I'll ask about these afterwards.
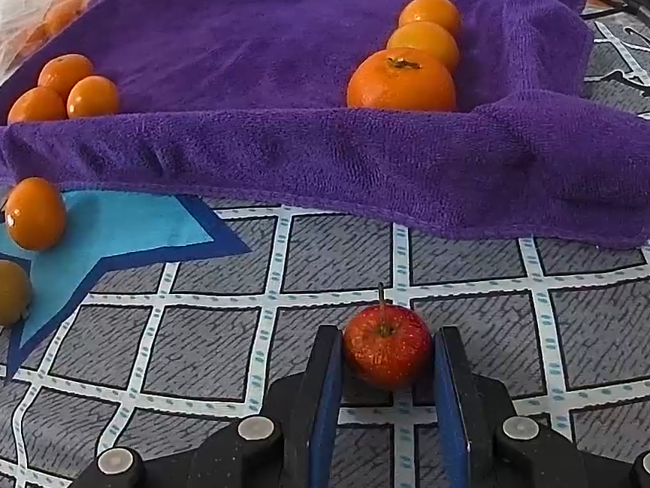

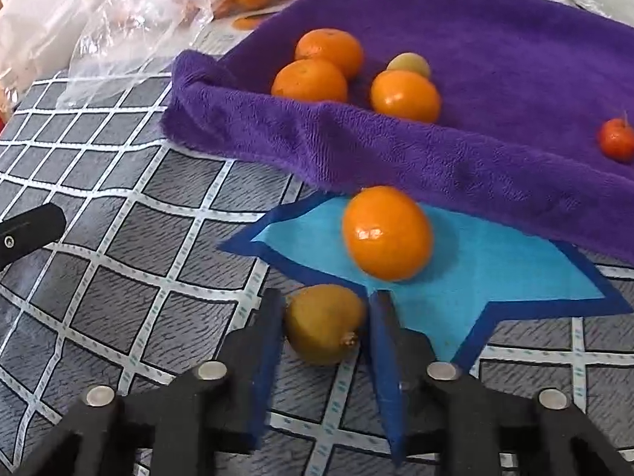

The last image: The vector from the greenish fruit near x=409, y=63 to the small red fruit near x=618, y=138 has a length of 122 millimeters.
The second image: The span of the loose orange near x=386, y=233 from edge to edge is 29 millimeters.
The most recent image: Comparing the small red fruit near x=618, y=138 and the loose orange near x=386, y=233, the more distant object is the small red fruit.
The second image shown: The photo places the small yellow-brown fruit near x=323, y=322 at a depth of 105 millimeters.
